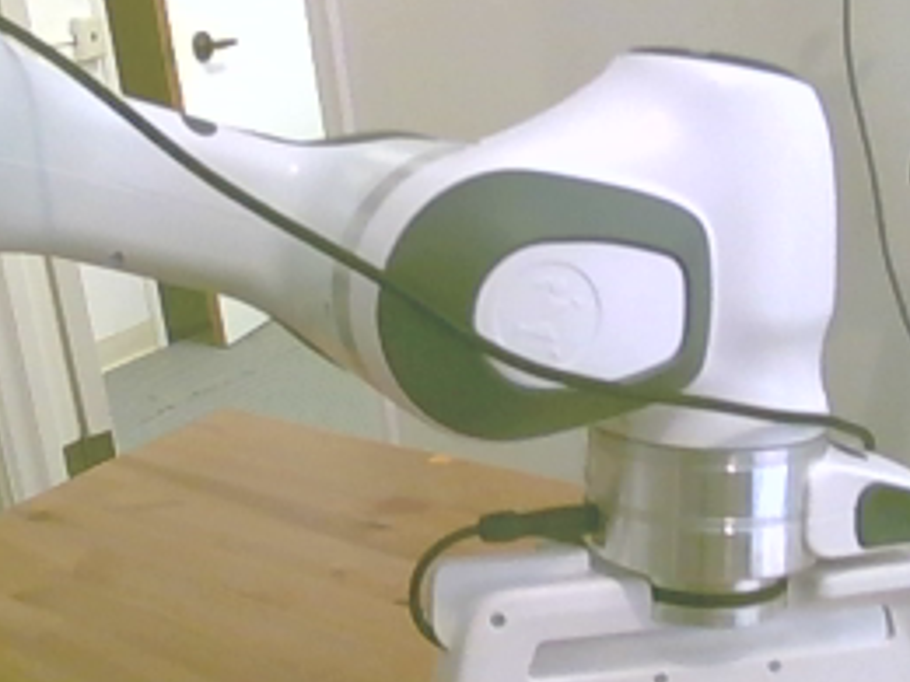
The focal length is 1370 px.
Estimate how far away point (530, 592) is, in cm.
46.6
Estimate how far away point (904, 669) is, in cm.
50.3
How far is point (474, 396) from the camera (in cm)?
41.0
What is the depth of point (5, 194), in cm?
44.2
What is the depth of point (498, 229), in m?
0.402
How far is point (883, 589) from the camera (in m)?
0.494
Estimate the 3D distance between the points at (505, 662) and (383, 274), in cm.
15.0
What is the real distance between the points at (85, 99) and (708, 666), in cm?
29.5
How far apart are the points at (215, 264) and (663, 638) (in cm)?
20.9
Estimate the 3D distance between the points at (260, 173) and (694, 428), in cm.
18.2
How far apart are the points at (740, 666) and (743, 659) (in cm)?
0.3
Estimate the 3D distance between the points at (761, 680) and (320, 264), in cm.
21.7
